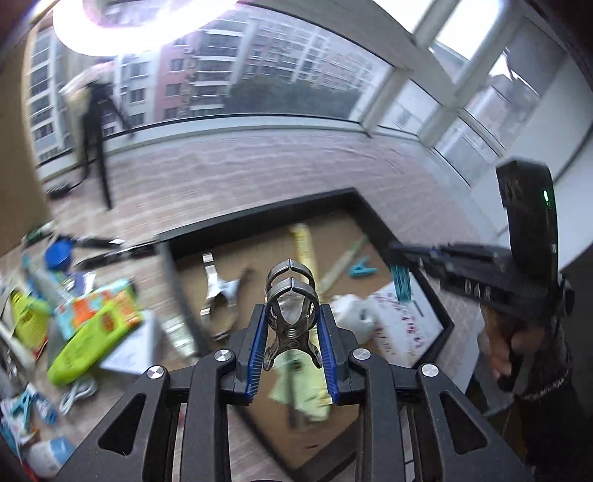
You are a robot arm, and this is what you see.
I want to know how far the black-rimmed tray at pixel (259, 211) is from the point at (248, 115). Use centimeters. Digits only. 36.0
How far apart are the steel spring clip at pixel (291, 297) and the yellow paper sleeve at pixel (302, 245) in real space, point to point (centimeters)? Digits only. 22.8
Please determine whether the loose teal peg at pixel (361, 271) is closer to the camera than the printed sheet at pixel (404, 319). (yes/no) no
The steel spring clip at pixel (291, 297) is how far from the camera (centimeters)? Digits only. 10.7
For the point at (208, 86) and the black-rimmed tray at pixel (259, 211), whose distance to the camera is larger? point at (208, 86)
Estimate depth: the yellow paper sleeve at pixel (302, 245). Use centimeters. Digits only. 33.3
